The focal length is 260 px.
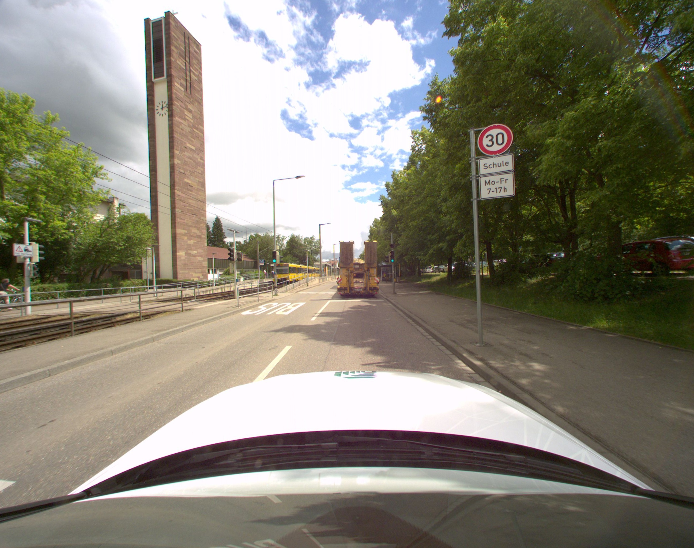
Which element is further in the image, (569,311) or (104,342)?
(569,311)

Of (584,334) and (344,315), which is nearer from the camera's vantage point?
(584,334)

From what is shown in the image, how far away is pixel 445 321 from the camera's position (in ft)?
24.4

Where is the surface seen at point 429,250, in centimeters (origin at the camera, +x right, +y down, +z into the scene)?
(505, -143, 1698)

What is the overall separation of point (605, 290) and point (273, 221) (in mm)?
17458

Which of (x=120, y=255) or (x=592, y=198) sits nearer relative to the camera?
(x=592, y=198)

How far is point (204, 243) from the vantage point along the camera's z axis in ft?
124

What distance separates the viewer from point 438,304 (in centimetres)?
1112

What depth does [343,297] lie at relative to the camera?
16583 mm

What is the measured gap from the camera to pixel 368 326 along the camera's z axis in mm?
7399

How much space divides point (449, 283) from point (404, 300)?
11.9m

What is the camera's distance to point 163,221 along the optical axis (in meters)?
34.0

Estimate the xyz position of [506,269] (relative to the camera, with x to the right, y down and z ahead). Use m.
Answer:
(9.21, -0.19, 15.47)

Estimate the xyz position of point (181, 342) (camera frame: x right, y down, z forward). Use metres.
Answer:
(-3.88, 1.59, 5.93)

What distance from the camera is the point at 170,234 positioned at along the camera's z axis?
3363 centimetres

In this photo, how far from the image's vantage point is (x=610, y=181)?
5.09 metres

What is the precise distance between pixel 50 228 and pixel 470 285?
87.8 feet

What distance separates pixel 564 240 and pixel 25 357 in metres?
17.4

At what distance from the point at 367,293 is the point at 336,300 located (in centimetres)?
199

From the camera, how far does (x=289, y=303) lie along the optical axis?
1338 centimetres

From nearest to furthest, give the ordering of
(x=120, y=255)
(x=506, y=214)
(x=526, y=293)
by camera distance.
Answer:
(x=526, y=293) → (x=506, y=214) → (x=120, y=255)

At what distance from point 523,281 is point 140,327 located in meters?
17.2

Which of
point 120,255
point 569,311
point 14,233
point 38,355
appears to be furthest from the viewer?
point 120,255
